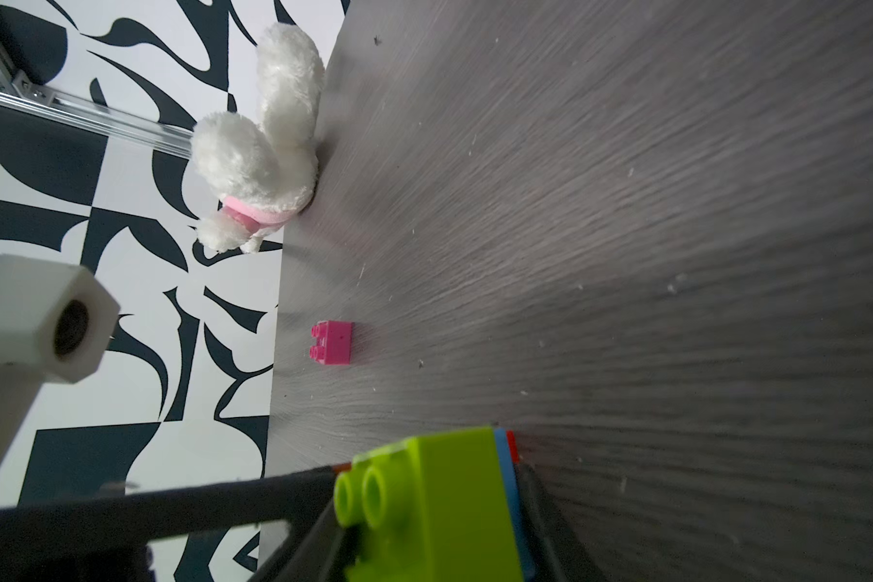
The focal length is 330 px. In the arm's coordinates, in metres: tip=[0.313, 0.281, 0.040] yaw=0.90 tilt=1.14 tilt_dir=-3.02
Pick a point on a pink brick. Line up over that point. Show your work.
Pink brick: at (332, 342)
Going straight down, the gripper lands at: (519, 467)
Offset right in the image ≈ -0.178 m
Offset up in the image ≈ 0.050 m
Image right, in the arm's axes = (cos(yaw), sin(yaw)) = (cos(0.90), sin(0.90)) = (0.622, 0.783)
Image up, in the arm's axes = (-sin(yaw), cos(yaw)) = (-0.783, 0.622)
Move = offset right * image right + offset up * image up = -0.178 * (0.622, 0.783) + 0.050 * (-0.783, 0.622) = (-0.150, -0.108) m
New position = tip + move = (0.313, 0.281) + (-0.150, -0.108) = (0.163, 0.173) m
Distance to move = sqrt((-0.150)^2 + (-0.108)^2) = 0.185 m
Lined up before moving (within 0.02 m)? 0.185 >= 0.02, so no
